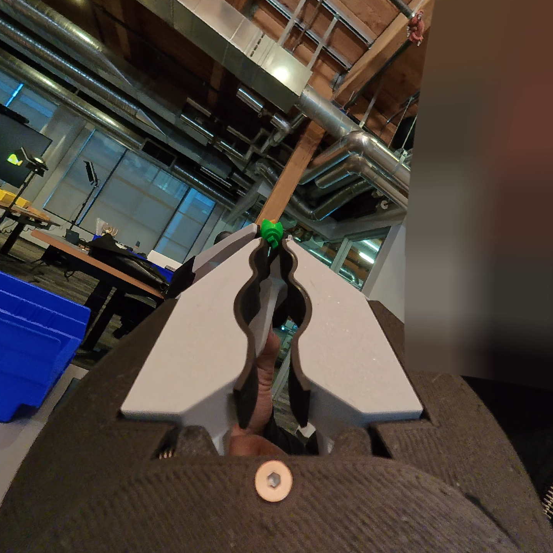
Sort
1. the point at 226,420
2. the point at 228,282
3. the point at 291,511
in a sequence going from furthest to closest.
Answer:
the point at 228,282
the point at 226,420
the point at 291,511

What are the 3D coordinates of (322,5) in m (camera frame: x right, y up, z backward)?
(0.391, 2.309, -2.600)

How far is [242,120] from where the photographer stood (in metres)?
4.253

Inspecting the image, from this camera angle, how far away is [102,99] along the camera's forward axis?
4.826 meters

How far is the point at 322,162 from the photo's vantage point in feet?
9.787

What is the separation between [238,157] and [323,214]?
1522 millimetres

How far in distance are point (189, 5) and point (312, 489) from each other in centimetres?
302.2

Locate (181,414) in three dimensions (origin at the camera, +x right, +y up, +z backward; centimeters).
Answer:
(-2.0, -2.8, -6.4)

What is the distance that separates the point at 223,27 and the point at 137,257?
1933mm

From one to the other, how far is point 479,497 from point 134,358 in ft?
0.245

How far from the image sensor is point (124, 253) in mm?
1551

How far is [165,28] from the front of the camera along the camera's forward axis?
3.527m

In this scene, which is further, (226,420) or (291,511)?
(226,420)

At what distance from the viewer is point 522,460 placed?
0.191 m

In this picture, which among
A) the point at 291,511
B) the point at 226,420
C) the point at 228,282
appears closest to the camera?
the point at 291,511

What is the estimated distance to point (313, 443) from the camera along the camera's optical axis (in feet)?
1.110

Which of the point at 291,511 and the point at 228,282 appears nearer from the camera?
the point at 291,511

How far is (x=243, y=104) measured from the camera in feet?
13.025

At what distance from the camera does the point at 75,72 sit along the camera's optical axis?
4502 millimetres

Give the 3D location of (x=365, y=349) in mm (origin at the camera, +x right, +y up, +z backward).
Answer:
(22, -19, -79)

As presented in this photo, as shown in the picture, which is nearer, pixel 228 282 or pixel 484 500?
pixel 484 500

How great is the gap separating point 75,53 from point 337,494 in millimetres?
5702

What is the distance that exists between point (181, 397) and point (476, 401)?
0.208 feet
